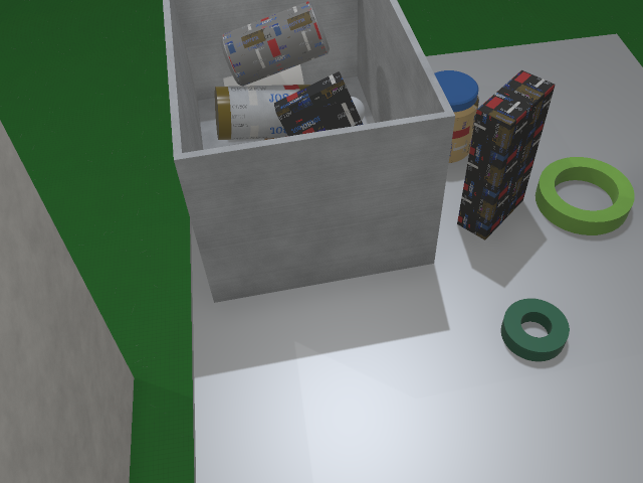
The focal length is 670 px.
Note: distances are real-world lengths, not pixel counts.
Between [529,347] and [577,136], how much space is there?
370 millimetres

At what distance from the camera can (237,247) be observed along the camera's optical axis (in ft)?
2.282

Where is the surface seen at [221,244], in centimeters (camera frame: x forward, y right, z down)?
(68.7, -10.3, 0.3)

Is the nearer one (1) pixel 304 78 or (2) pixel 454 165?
(2) pixel 454 165

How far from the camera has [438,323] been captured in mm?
730

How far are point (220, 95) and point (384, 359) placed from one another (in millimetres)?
370

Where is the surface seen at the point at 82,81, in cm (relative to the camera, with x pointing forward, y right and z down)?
(248.8, -89.1, -59.9)

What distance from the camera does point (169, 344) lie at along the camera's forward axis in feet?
5.674

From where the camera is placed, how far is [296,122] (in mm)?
740

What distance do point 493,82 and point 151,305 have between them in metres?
1.162

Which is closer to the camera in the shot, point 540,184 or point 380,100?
point 540,184

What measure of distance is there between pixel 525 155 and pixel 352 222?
221mm

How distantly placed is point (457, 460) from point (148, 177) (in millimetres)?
1706

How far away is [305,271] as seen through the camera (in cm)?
74.8

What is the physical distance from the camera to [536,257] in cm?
78.4

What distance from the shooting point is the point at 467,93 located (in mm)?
824

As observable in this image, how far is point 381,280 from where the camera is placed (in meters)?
0.771

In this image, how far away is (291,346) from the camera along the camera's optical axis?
718 mm

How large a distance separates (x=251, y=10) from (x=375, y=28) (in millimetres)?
179

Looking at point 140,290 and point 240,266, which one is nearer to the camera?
point 240,266

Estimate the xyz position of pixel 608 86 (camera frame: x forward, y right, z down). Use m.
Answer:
(0.984, 0.424, -0.229)

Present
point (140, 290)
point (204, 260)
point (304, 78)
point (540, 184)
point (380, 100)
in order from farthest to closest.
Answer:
point (140, 290)
point (304, 78)
point (380, 100)
point (540, 184)
point (204, 260)

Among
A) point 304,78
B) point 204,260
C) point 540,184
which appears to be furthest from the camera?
point 304,78
